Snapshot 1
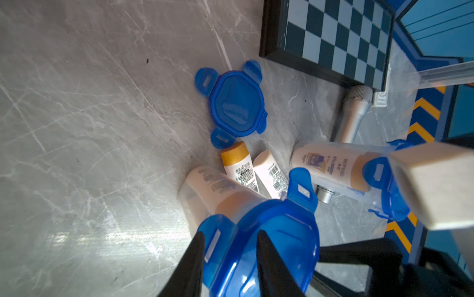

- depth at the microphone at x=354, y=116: 33 centimetres.
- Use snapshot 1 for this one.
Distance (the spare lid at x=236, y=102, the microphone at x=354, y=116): 26 centimetres.
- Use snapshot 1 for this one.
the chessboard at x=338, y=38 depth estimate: 28 centimetres.
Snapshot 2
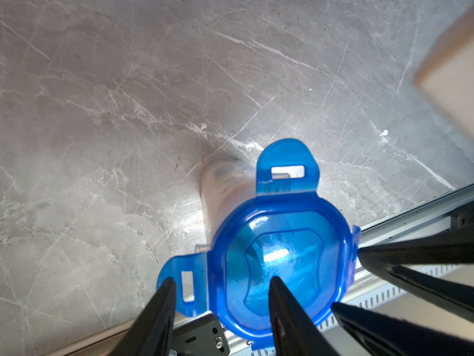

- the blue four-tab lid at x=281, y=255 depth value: 11 centimetres.
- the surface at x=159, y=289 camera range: 8 centimetres.
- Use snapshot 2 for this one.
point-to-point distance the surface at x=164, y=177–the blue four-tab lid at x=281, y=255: 17 centimetres.
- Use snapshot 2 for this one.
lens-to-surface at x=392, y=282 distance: 12 centimetres.
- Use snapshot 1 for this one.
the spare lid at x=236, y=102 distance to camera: 23 centimetres.
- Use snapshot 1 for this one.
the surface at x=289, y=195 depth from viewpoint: 10 centimetres.
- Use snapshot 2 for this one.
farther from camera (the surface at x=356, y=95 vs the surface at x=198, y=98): The surface at x=356, y=95.
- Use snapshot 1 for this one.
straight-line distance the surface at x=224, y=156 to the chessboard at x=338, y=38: 26 centimetres.
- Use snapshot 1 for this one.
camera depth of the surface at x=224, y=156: 23 centimetres.
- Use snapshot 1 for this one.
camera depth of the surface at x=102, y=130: 17 centimetres.
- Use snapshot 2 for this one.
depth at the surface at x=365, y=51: 25 centimetres.
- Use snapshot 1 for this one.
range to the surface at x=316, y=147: 27 centimetres.
